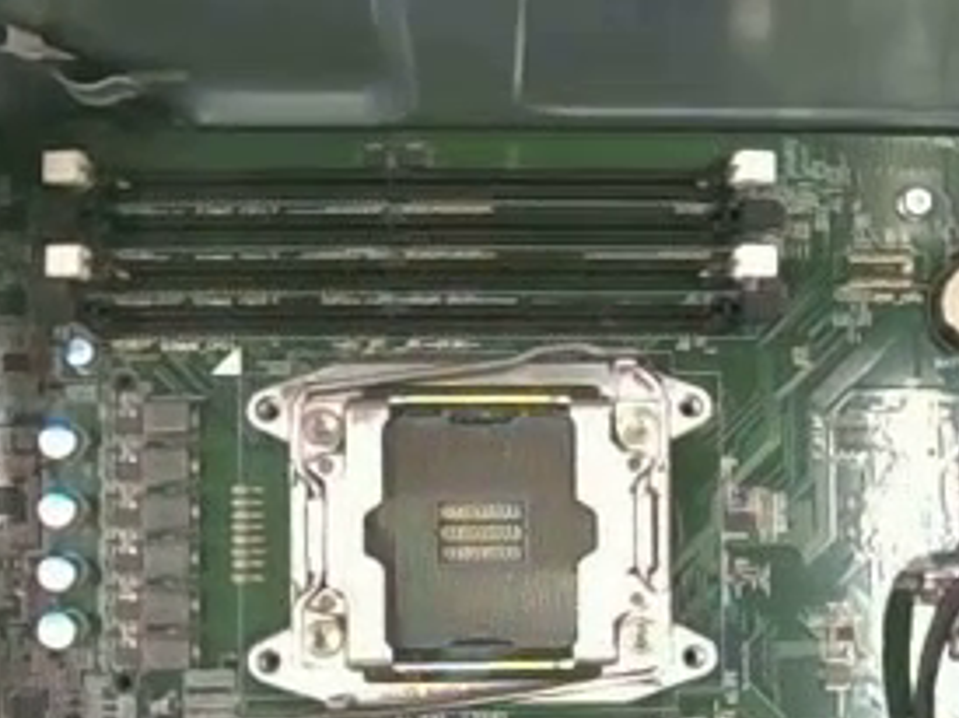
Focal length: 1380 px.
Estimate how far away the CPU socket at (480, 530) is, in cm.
30.7
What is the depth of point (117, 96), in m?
0.293
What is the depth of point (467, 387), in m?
0.308
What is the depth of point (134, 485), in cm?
30.7
